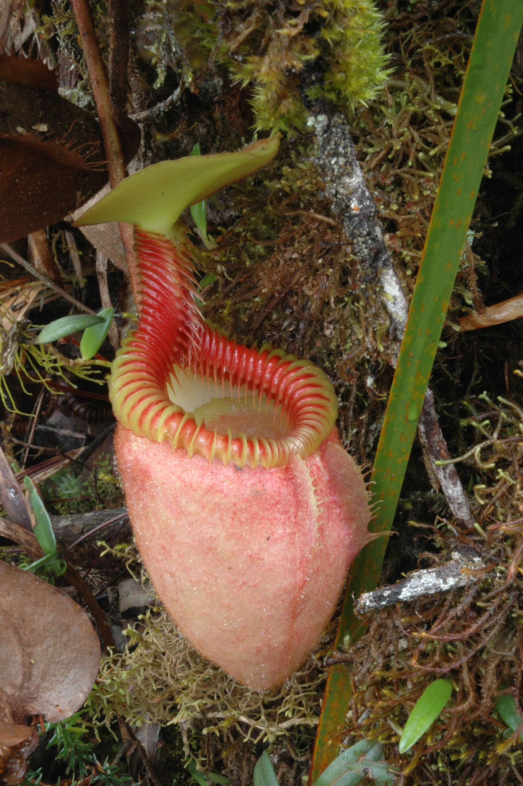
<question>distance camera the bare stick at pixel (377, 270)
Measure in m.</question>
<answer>roughly 0.250 m</answer>
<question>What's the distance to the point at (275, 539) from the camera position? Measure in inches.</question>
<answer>roughly 8.9 in</answer>
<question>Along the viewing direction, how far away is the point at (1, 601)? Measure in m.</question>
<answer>roughly 0.252 m</answer>
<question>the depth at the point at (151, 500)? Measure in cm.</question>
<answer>roughly 23.1 cm</answer>
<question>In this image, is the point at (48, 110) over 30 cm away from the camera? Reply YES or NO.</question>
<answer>NO</answer>
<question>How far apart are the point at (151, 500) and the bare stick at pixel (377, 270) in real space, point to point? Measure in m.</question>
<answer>roughly 0.103 m</answer>
